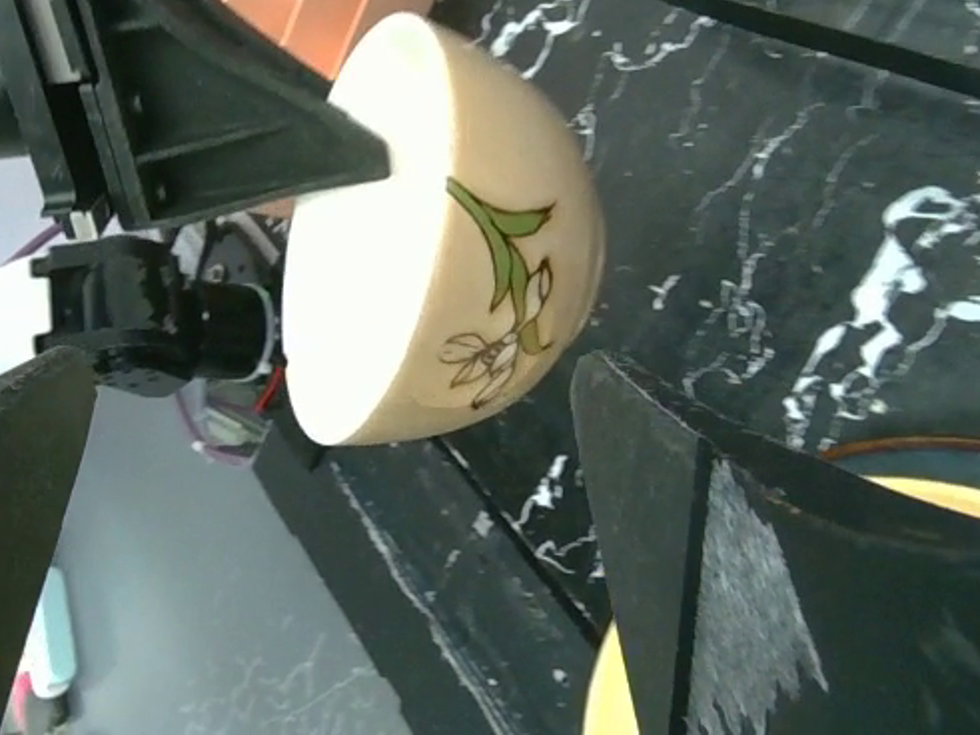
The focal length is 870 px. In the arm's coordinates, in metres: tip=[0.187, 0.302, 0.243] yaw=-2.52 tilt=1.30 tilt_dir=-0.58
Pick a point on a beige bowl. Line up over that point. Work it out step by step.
Beige bowl: pixel (444, 256)
Spot straight below the gripper: (881, 414)
Offset right in the image ≈ -0.010 m
Offset up in the image ≈ 0.028 m
Image right, in the arm's axes = (cos(yaw), sin(yaw)) = (cos(-2.52), sin(-2.52)) = (-0.813, -0.582)
Image up, in the arm's axes = (-sin(yaw), cos(yaw)) = (0.582, -0.813)
Move = offset right · image right + offset up · image up = -0.010 · (-0.813, -0.582) + 0.028 · (0.582, -0.813) = (0.024, -0.017) m
New position = tip + move = (0.187, 0.302) + (0.024, -0.017) = (0.211, 0.285) m
Distance to move = √(0.024² + (-0.017)²) = 0.029 m
Already lined up (within 0.02 m)? 0.029 ≥ 0.02, so no
